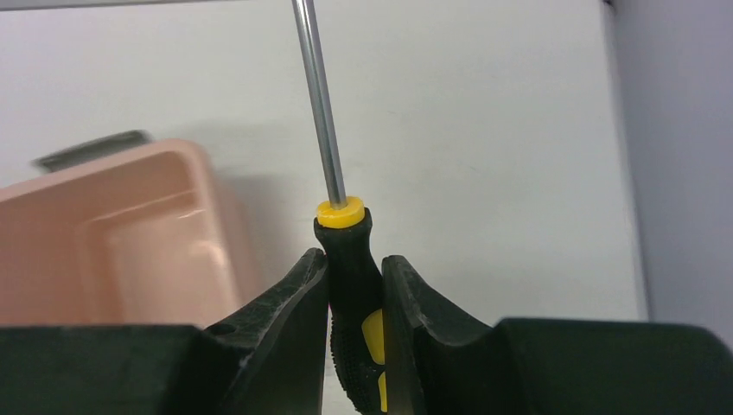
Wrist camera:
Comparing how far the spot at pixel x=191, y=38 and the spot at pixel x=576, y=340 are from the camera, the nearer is the spot at pixel x=576, y=340.
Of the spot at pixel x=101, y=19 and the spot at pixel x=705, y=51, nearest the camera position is the spot at pixel x=705, y=51.
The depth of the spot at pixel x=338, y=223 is 126 mm.
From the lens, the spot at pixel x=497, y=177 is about 450 mm away.
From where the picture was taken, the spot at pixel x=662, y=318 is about 431 mm away.
